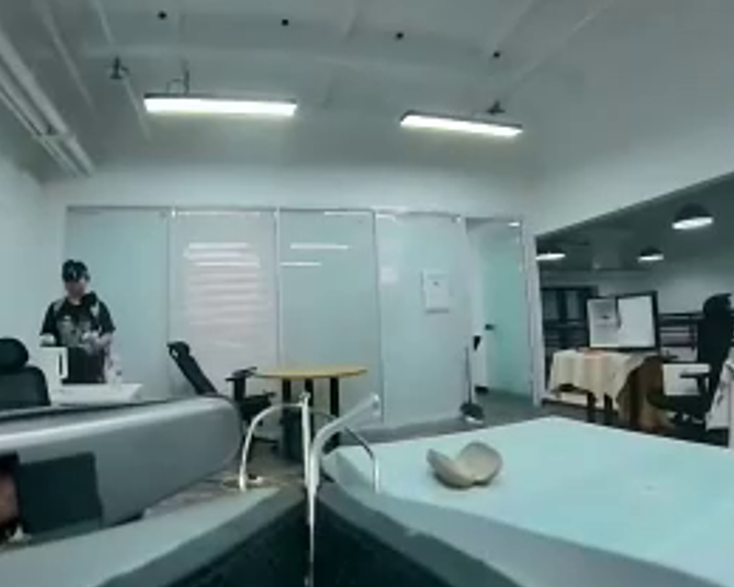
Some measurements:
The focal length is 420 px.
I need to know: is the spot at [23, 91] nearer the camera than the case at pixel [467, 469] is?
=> no
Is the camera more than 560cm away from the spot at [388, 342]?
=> no
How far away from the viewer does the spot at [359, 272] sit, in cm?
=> 434.3cm
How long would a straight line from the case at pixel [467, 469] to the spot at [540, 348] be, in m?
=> 4.512m
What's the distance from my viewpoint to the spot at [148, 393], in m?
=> 3.527m
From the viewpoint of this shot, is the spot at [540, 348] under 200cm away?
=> no
